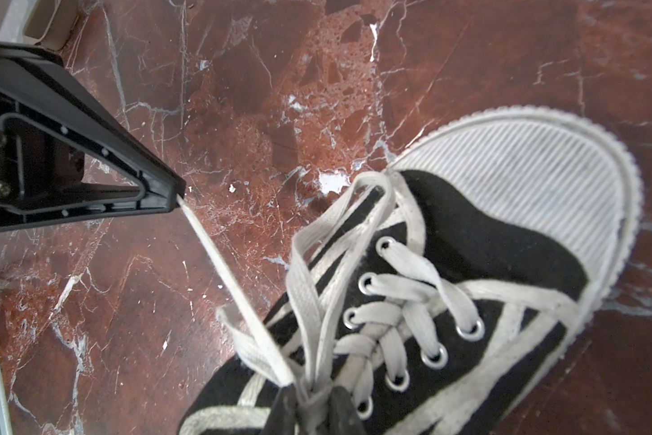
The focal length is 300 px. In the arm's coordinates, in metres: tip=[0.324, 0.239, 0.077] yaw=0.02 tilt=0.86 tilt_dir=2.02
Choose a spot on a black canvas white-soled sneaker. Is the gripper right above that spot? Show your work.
Black canvas white-soled sneaker: pixel (468, 252)
Going straight down, the gripper lands at: (305, 400)
Offset right in the picture ≈ 0.052 m
Offset up in the picture ≈ 0.045 m
Picture right, in the arm's axes = (cos(yaw), sin(yaw)) = (cos(0.02), sin(0.02)) = (1.000, 0.020)
Picture up, in the arm's axes = (-sin(yaw), cos(yaw)) = (-0.020, 1.000)
Move = offset right × picture right + offset up × picture up = 0.052 × (1.000, 0.020) + 0.045 × (-0.020, 1.000) = (0.051, 0.046) m
Target = tip + move = (0.324, 0.239) + (0.051, 0.046) = (0.375, 0.285) m
Length of the move = √(0.051² + 0.046²) = 0.069 m
Lined up (within 0.02 m)? 0.069 ≥ 0.02, so no
